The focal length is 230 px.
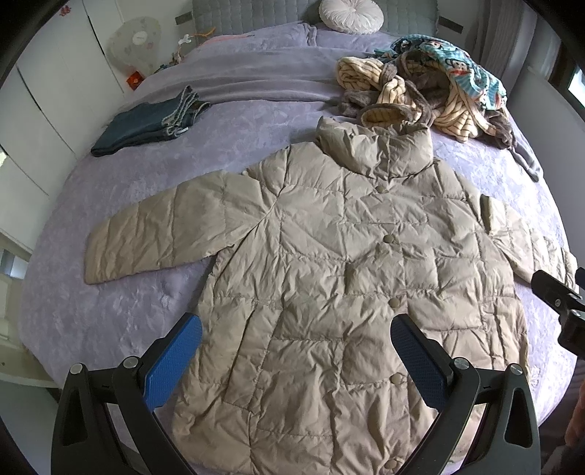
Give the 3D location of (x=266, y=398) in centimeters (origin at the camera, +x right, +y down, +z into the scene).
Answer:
(-3.2, 17.8, 22.9)

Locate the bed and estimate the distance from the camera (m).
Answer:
(121, 292), 0.314 m

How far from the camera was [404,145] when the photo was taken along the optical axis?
0.346 meters

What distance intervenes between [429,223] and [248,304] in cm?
31.1

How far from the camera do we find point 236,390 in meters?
0.238

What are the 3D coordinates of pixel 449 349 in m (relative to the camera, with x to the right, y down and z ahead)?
(0.207, 0.132, 0.228)

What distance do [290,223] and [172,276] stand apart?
206mm

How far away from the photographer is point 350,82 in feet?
1.625

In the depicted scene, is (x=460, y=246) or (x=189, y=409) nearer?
(x=189, y=409)

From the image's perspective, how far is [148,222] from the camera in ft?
1.126

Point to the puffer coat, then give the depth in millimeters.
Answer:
(329,278), 299 millimeters

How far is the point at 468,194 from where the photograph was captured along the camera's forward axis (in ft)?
1.081

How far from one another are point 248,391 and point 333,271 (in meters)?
0.195

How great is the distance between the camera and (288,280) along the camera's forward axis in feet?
0.981

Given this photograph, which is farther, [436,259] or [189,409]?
[436,259]

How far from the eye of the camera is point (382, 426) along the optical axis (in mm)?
188

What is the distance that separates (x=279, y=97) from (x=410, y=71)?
38.8 centimetres

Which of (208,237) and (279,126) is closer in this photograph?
(208,237)

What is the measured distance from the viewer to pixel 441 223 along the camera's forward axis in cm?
32.5
